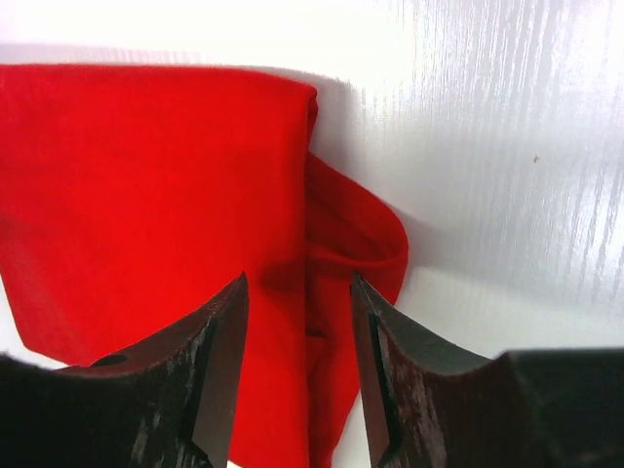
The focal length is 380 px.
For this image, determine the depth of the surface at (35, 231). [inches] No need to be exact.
9

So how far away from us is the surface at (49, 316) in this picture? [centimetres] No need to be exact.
27

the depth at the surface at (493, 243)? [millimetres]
144

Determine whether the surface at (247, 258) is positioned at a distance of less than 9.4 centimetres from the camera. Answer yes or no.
no

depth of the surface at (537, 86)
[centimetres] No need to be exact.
12

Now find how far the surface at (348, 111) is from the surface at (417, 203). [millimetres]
45

